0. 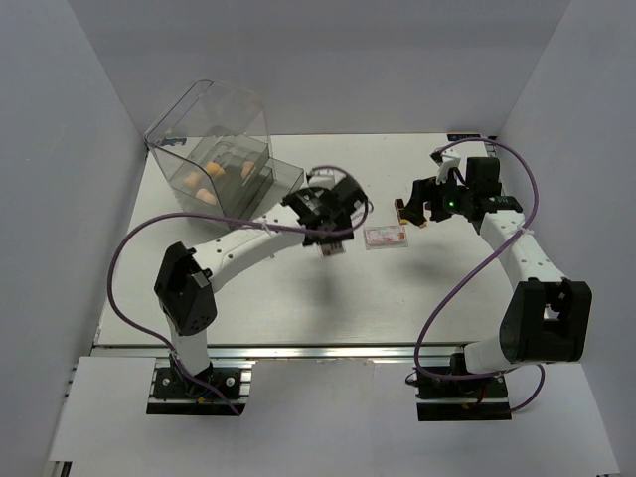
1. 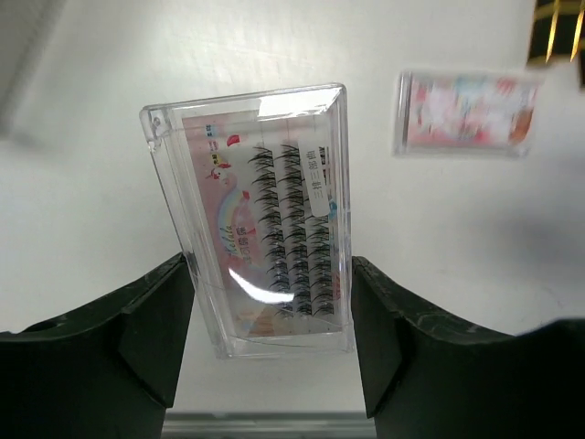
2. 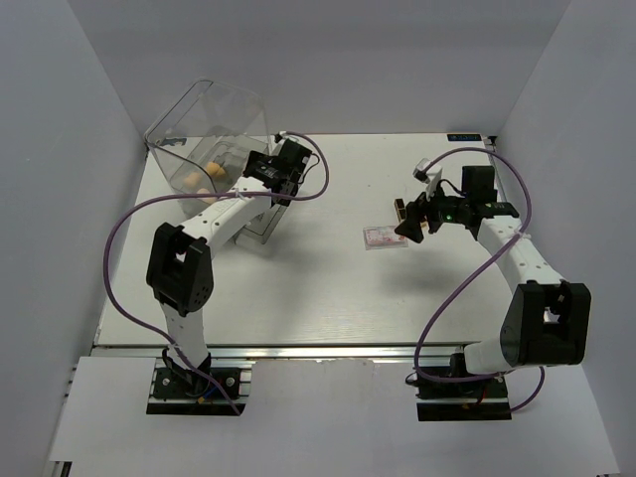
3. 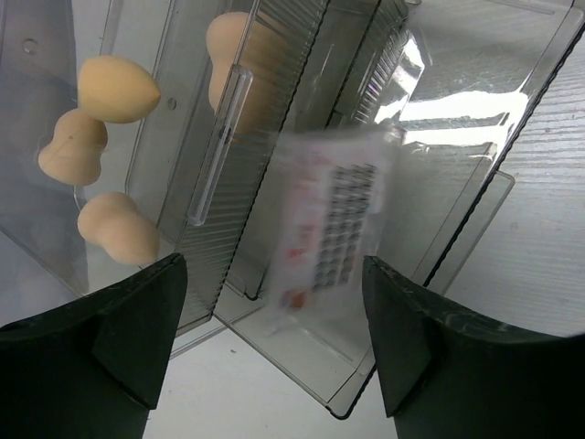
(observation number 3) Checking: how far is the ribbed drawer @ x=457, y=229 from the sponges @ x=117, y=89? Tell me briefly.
23.9 cm or so.

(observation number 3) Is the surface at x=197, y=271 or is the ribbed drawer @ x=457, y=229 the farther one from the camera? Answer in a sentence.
It would be the ribbed drawer @ x=457, y=229.

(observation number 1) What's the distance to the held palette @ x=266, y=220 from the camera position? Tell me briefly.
Estimated at 13.1 cm.

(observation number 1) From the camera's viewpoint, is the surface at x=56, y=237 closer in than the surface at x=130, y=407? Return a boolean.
False

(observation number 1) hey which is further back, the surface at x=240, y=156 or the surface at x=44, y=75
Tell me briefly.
The surface at x=44, y=75, by depth.

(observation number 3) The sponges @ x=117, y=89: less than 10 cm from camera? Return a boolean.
False

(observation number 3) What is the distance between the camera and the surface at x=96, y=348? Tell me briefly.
8.1 cm or so.

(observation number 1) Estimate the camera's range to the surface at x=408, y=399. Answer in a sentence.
That's 7.2 cm.

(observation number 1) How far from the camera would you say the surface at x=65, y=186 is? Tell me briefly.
Roughly 27.4 cm from the viewpoint.

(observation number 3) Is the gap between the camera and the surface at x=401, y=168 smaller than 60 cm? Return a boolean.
True

